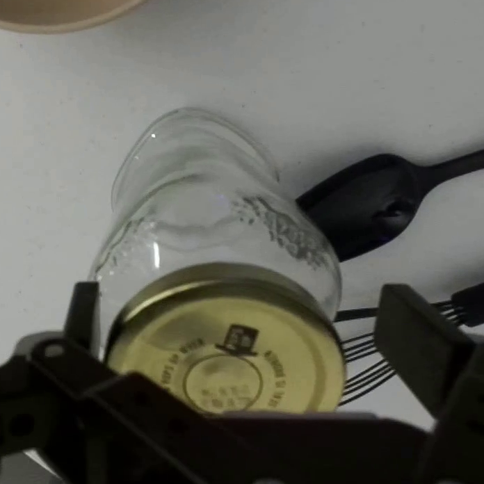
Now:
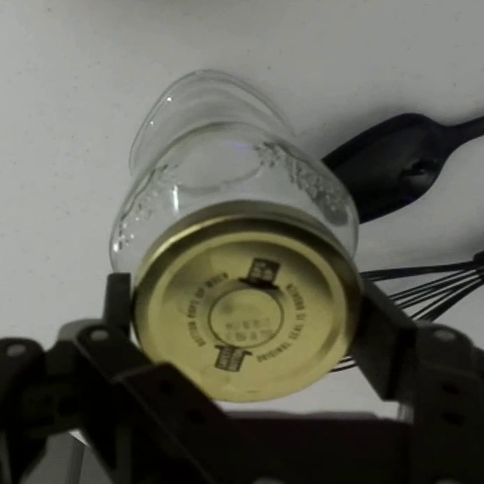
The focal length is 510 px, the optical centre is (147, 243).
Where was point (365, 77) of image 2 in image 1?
[340, 117]
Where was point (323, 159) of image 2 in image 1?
[300, 198]
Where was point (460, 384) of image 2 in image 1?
on the gripper
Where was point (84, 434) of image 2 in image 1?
on the gripper
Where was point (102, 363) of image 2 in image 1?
on the gripper
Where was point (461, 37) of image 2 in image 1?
[435, 80]
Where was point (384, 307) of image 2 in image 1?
on the gripper
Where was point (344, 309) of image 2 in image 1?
moved
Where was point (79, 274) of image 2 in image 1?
[53, 308]
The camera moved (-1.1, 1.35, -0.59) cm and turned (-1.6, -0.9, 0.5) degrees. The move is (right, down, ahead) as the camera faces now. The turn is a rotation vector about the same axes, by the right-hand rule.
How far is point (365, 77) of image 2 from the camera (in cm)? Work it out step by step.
Match in image 1: (340, 117)
Lens distortion: small
Without the rotation = (340, 117) rotated by (1.6, 0.9, -0.5) degrees = (349, 99)
Disparity in y = 99 − 77 = 22 px
Pixels from centre = 99 − 243 = -144 px
Depth = (focal length × move down − pixels from centre × move ahead) ÷ disparity = (510 × 1.35 − (-144) × (-0.59)) ÷ 22 = (688.5 − 84.96) ÷ 22 = 603.54 ÷ 22 = 27.4 cm
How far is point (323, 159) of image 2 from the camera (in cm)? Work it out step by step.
Match in image 1: (300, 198)
Lens distortion: small
Without the rotation = (300, 198) rotated by (1.6, 0.9, -0.5) degrees = (309, 182)
Disparity in y = 182 − 159 = 23 px
Pixels from centre = 182 − 243 = -61 px
Depth = (focal length × move down − pixels from centre × move ahead) ÷ disparity = (510 × 1.35 − (-61) × (-0.59)) ÷ 23 = (688.5 − 35.99) ÷ 23 = 652.51 ÷ 23 = 28.4 cm
